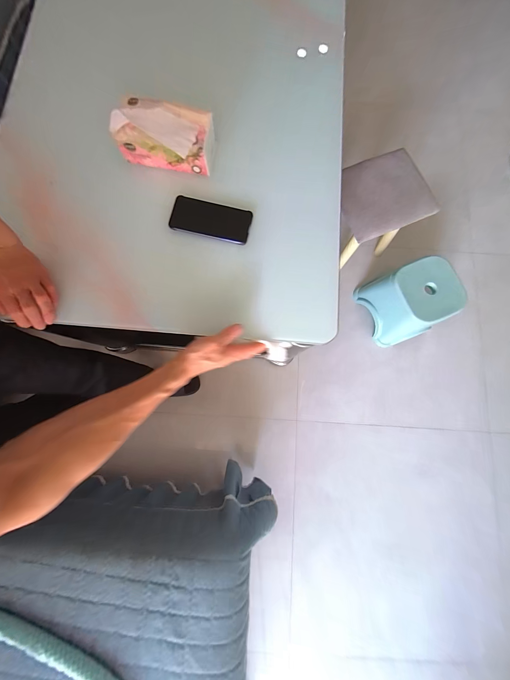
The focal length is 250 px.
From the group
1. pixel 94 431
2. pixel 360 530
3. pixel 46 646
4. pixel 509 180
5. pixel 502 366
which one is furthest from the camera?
pixel 509 180

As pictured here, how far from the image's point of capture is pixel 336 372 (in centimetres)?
107.5

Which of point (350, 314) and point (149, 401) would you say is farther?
point (350, 314)

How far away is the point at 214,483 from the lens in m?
0.92

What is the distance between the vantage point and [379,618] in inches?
35.72

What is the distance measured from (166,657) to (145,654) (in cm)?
4.4

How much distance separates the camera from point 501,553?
3.414 ft

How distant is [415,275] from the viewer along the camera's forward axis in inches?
35.64

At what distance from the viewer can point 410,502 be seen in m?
0.95

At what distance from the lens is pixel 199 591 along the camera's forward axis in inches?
21.37

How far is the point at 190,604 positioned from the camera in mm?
535

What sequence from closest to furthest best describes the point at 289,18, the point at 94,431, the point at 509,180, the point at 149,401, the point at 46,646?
the point at 94,431, the point at 149,401, the point at 46,646, the point at 289,18, the point at 509,180

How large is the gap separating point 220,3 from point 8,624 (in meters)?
1.70

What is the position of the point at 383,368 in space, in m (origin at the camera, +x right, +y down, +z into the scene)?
(0.541, 0.119, 1.059)

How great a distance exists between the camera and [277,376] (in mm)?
1075

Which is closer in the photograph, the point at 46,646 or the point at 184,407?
the point at 46,646

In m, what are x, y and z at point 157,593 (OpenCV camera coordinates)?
(-0.209, 0.543, 0.537)

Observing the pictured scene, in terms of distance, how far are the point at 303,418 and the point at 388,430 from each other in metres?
0.34

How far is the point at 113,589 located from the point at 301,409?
74.9 cm

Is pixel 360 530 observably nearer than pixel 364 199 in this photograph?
No

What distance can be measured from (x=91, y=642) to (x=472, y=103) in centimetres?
256.4

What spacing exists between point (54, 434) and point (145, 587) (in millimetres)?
482

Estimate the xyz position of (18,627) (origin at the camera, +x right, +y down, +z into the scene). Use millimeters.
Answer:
(-476, 579, 505)
